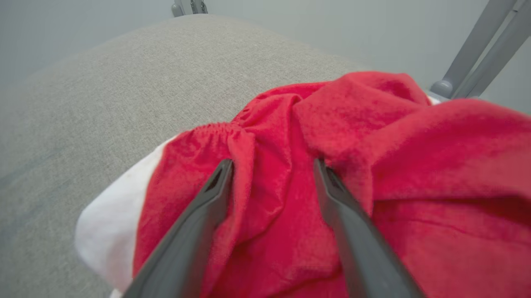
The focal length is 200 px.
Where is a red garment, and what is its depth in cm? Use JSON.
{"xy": [430, 162], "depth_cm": 7.7}
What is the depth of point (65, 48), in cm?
66.4
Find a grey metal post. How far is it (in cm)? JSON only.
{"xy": [487, 19], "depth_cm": 32.0}
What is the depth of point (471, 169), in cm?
7.0
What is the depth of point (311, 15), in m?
0.568
